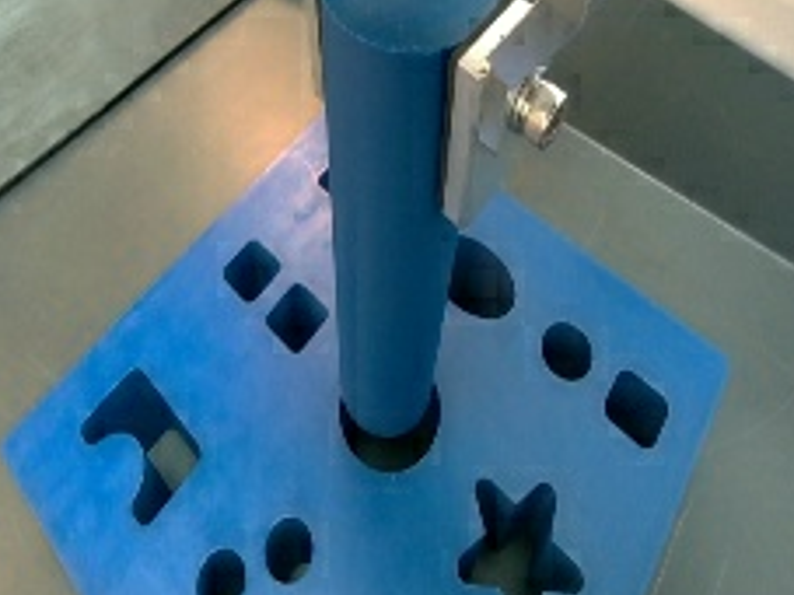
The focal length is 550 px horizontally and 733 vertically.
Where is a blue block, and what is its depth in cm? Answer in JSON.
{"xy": [197, 481], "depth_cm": 22.1}
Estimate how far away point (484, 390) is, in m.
0.237
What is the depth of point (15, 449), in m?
0.230
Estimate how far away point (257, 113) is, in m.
0.396
